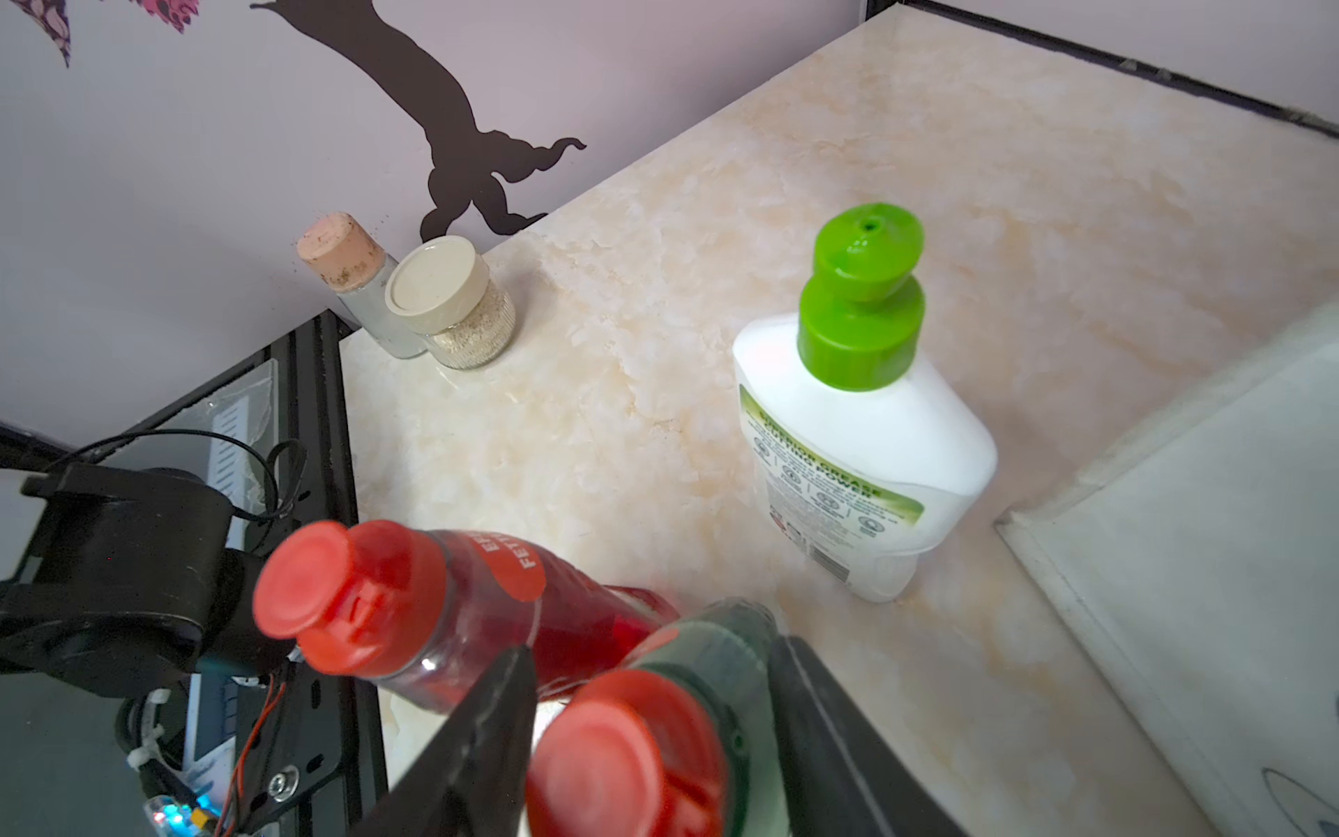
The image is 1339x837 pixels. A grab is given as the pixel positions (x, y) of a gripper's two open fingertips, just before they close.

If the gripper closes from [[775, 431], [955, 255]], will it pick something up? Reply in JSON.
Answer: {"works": true}

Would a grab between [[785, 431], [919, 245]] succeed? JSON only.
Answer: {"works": true}

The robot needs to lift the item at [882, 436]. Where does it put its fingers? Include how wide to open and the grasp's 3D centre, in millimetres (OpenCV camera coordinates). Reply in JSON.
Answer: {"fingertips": [[784, 310], [946, 350]], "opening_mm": 43, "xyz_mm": [57, -19, 128]}

